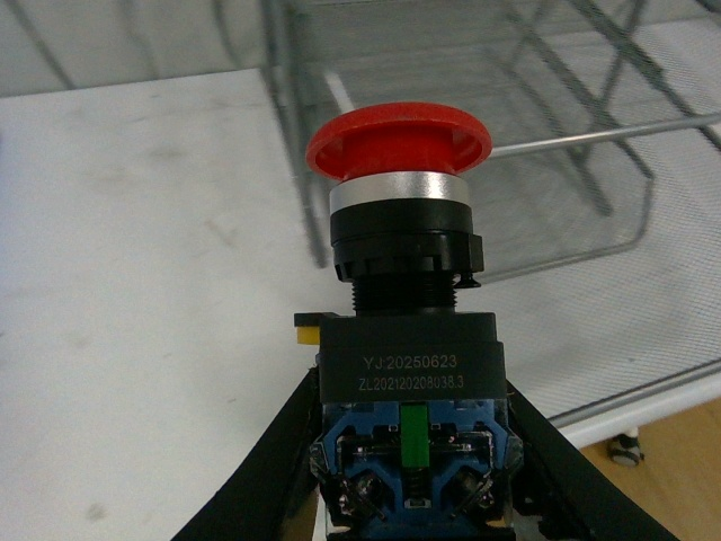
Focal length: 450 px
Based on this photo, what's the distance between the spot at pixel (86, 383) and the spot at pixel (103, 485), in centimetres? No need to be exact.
7 centimetres
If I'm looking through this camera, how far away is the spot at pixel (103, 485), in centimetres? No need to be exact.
28 centimetres
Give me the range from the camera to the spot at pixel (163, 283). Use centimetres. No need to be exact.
36 centimetres
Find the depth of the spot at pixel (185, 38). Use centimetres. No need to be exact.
46 centimetres
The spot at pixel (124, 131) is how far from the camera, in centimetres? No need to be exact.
45 centimetres
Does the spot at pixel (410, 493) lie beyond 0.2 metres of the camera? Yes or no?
no
